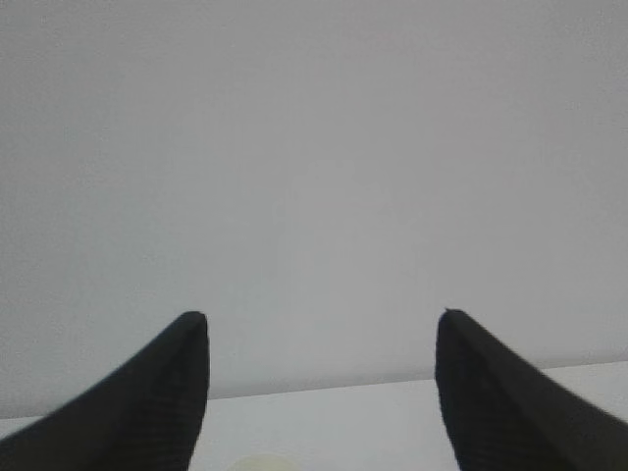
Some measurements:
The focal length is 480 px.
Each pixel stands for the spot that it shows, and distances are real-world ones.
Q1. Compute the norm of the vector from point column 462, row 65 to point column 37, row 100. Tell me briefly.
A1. About 17.9 inches, straight-line.

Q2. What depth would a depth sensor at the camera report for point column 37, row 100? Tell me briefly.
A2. I'd estimate 19.6 inches.

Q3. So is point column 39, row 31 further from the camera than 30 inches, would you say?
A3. No

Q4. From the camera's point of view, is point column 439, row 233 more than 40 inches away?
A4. No

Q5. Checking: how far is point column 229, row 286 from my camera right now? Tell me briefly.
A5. Estimated at 23.6 inches.

